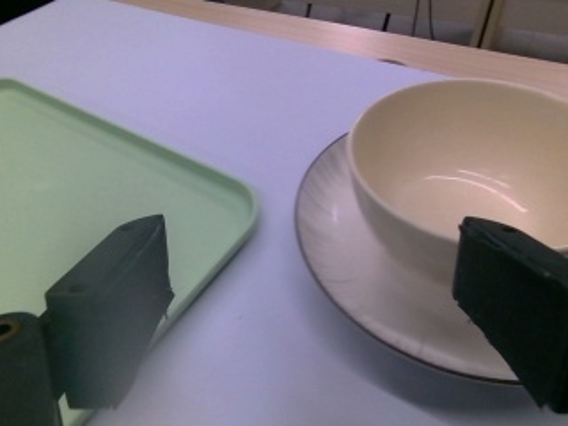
How far back from the lens is point x=281, y=164 in inches?
Answer:
11.5 in
Which one is closer to the lens, point x=20, y=281 or point x=112, y=194, in this image?
Answer:
point x=20, y=281
What's the as-the-crow-flies distance from point x=226, y=347 to point x=61, y=119 in inches?
Answer:
11.2 in
Next, the distance between point x=112, y=194 and point x=281, y=164. Give it in inches.
Answer:
5.0 in
